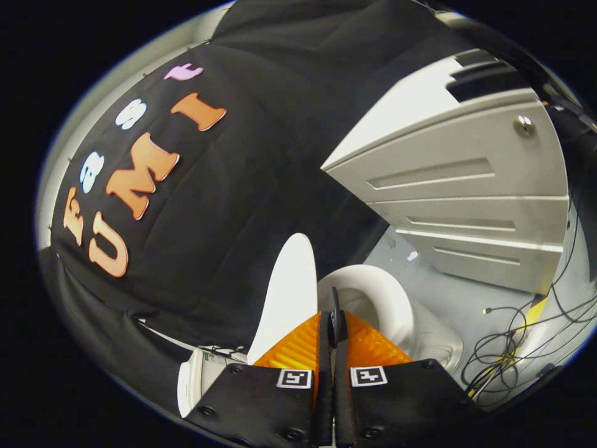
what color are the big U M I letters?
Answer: orange with a white edge
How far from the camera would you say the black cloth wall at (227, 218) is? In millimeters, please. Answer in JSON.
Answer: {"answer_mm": 989}
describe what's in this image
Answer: A fisheye view from a gripper shows a black cloth with colored letters on it, a pale panelled cabinet, a white round object near the fingers and a tangle of cables on the floor.
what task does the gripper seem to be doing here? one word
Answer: unclear
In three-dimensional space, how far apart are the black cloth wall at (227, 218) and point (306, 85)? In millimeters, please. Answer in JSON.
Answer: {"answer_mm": 951}
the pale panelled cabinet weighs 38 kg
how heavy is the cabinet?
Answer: 38 kg
